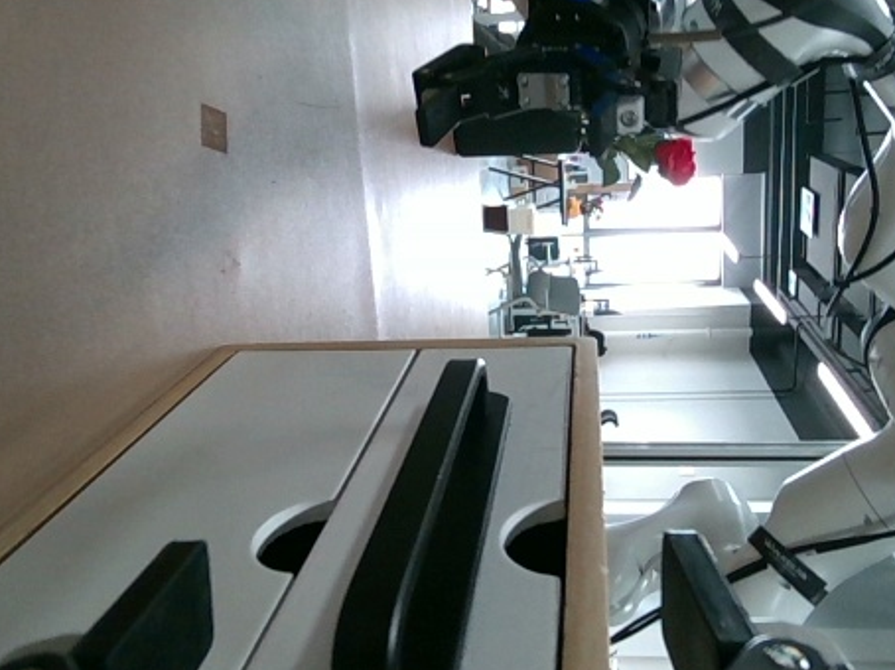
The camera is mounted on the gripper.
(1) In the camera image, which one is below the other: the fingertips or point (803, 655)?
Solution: point (803, 655)
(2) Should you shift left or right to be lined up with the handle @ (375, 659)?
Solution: left
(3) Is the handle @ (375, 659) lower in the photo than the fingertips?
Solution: yes
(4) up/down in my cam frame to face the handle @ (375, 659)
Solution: down
